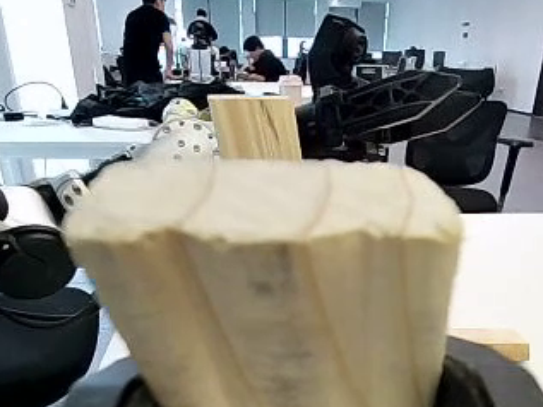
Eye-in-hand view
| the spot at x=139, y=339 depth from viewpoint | 2.7 in |
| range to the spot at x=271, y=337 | 2.6 in |
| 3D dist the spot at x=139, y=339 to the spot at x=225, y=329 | 0.5 in |
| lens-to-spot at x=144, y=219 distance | 2.6 in |
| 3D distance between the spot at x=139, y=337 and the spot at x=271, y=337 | 0.7 in |
